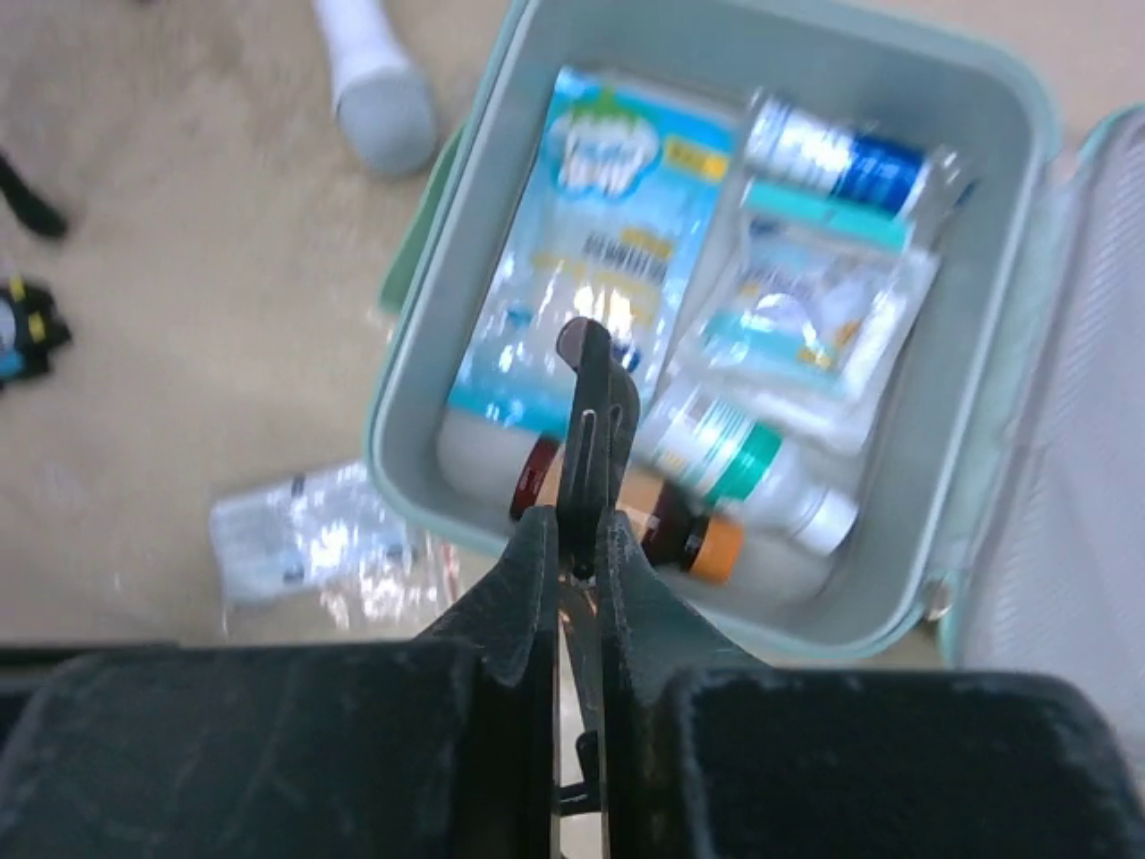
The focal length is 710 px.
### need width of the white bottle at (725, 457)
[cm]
Roughly 4.0 cm.

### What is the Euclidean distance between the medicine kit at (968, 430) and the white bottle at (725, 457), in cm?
Roughly 9.3 cm.

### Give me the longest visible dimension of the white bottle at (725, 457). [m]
Roughly 0.099 m.

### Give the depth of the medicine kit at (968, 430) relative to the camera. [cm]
Roughly 26.6 cm.

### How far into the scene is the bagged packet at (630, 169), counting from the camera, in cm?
Roughly 34.1 cm.

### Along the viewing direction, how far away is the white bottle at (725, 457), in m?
Roughly 0.298 m.

